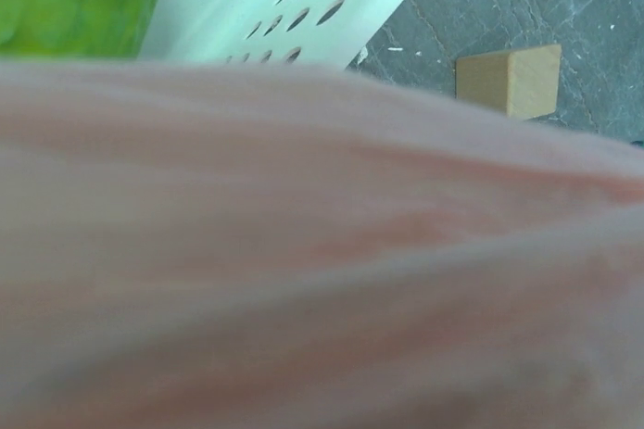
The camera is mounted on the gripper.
Prompt: With the gripper opened to 4 cm, will the wooden block at (x=508, y=79) fit between the fingers? Write 1 for yes and 0 for no.
Response: 1

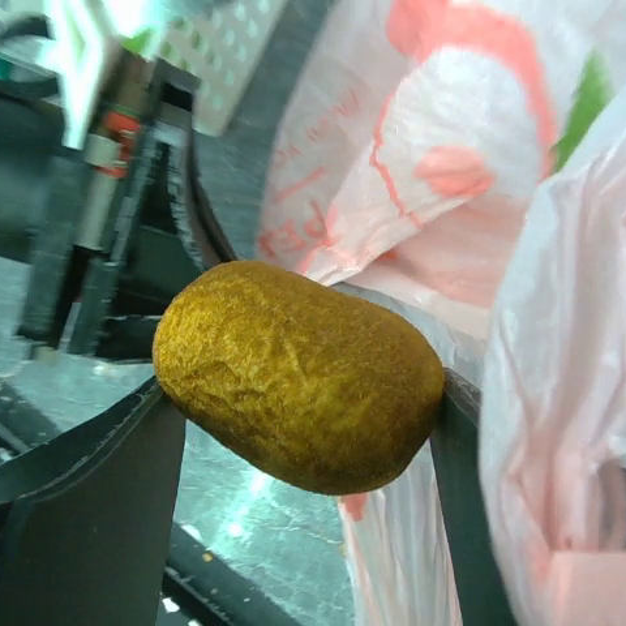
Prompt: With the gripper opened to 1.8 cm, will the fruit at (x=299, y=374) fit between the fingers? Write 1 for yes and 0 for no.
Response: 0

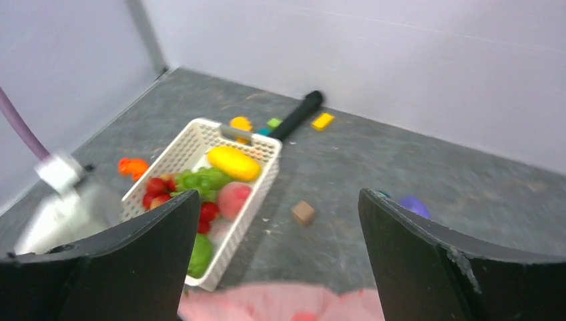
Prompt: With the gripper opened to 2 cm, will the brown block at (x=304, y=212) fit between the fingers? Write 1 for yes and 0 for no.
Response: 0

